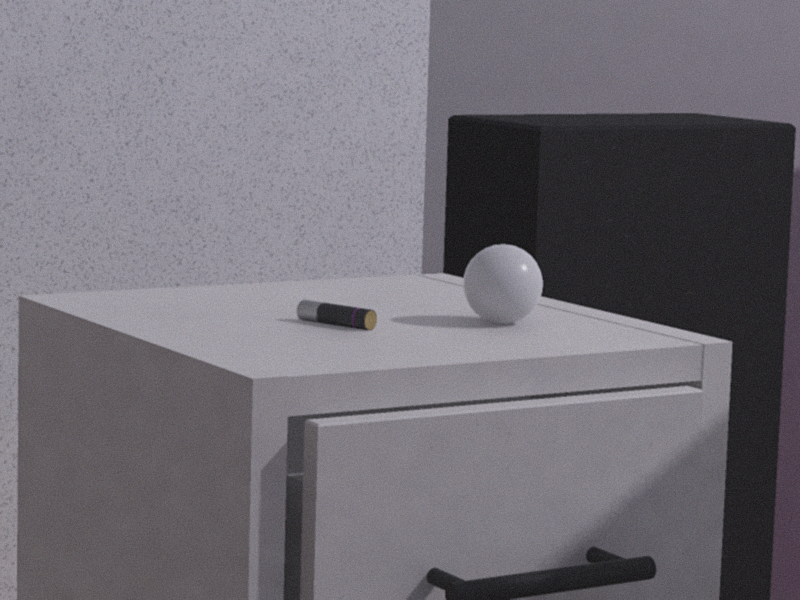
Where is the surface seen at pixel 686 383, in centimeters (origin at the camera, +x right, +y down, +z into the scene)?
(14.0, 4.1, 111.4)

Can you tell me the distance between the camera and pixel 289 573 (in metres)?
1.011

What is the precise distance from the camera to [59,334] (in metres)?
1.147

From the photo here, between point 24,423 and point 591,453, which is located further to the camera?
point 24,423

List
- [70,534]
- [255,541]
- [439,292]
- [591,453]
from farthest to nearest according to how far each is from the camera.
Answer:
[439,292] → [70,534] → [591,453] → [255,541]

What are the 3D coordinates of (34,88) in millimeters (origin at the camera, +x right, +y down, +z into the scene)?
(-287, -166, 1790)

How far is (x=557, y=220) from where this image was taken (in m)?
2.244

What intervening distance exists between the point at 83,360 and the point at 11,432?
71.8 cm

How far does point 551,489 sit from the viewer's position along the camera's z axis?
41.31 inches

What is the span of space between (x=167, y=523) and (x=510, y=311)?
0.675 feet

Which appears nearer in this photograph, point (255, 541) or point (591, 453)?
point (255, 541)

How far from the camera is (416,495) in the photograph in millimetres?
1010

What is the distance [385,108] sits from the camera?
1957mm

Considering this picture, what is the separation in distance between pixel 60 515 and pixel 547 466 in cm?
26.7

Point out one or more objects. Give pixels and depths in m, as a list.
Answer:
- battery (337, 315): 1.118 m

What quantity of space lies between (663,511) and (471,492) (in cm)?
11.2

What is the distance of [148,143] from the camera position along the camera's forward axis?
6.060ft

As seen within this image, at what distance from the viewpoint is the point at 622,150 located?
2273 millimetres
